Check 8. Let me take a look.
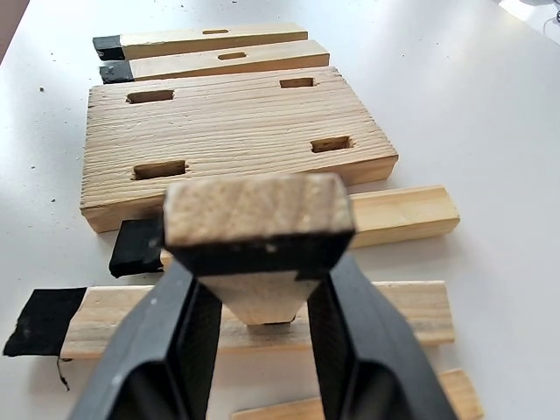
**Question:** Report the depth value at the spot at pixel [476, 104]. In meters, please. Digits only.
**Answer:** 0.284

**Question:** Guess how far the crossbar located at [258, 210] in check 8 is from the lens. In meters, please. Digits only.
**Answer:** 0.050

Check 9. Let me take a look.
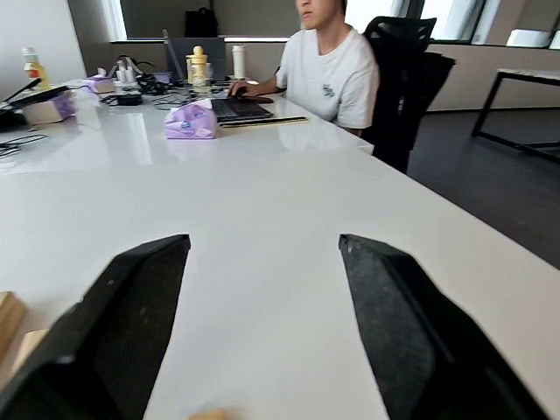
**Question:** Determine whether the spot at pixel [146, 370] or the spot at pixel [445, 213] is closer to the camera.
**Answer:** spot at pixel [146, 370]

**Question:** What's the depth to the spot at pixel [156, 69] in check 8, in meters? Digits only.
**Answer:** 0.254

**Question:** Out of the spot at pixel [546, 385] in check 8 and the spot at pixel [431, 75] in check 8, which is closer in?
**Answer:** spot at pixel [546, 385] in check 8

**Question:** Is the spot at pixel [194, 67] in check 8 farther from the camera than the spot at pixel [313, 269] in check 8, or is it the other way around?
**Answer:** spot at pixel [194, 67] in check 8

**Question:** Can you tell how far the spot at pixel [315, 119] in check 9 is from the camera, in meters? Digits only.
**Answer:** 0.875

